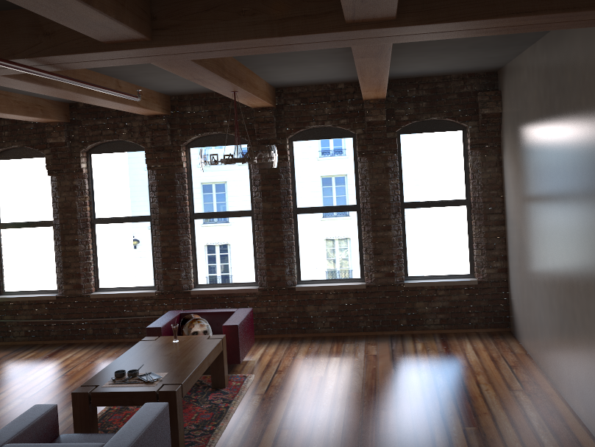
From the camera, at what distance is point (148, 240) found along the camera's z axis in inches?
367

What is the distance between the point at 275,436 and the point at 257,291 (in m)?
3.39

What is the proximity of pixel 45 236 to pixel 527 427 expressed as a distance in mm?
6983

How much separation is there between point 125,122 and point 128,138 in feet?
0.75

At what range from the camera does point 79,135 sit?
29.8ft

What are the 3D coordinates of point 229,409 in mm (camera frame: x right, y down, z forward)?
(-657, 1781, 6388)

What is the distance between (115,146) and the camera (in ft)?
30.3

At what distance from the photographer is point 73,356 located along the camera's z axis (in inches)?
343

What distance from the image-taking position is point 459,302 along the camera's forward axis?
870 centimetres

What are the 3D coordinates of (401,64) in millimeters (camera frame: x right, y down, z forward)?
(1176, -1787, 7233)

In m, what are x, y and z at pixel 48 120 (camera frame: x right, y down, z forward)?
(-3.32, -1.37, 8.61)

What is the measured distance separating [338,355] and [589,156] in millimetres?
4110

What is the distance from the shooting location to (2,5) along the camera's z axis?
388 centimetres

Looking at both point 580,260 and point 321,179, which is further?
point 321,179

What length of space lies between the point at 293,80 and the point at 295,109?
0.67 m

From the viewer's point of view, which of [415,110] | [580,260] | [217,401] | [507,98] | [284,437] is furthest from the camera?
[415,110]

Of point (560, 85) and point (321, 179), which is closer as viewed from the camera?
point (560, 85)

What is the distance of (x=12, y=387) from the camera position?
7.54 meters

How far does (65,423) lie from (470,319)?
5.10 meters

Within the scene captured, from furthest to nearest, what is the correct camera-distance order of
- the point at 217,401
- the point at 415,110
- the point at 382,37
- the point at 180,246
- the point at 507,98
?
1. the point at 180,246
2. the point at 415,110
3. the point at 507,98
4. the point at 217,401
5. the point at 382,37

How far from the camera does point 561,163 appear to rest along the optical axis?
5721mm

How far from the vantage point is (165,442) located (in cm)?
490

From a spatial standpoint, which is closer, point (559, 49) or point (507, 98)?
point (559, 49)
